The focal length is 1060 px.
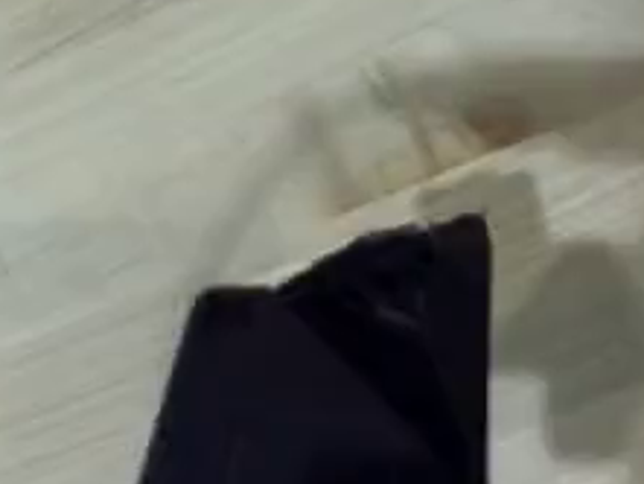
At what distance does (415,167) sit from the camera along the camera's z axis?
365 mm

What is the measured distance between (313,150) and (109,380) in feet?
0.356

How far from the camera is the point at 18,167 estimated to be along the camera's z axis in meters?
0.398

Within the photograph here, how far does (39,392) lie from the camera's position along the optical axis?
400 millimetres

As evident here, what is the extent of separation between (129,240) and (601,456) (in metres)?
0.180

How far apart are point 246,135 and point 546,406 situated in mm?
140

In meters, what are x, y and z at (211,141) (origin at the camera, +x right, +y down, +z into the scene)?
(-0.038, -0.036, 0.381)

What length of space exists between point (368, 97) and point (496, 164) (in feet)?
0.165

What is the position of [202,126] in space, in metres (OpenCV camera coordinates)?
(-0.041, -0.041, 0.381)

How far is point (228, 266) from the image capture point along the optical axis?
1.252 feet

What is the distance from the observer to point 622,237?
34.9 cm

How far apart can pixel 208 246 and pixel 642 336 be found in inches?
6.04

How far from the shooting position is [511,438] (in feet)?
1.186

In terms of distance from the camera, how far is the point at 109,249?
15.41 inches

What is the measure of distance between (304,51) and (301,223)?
60mm

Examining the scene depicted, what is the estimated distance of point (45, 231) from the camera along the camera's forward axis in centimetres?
39.6

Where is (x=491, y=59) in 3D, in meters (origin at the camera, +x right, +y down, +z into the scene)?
(0.058, -0.062, 0.357)

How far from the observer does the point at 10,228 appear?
39.9 cm
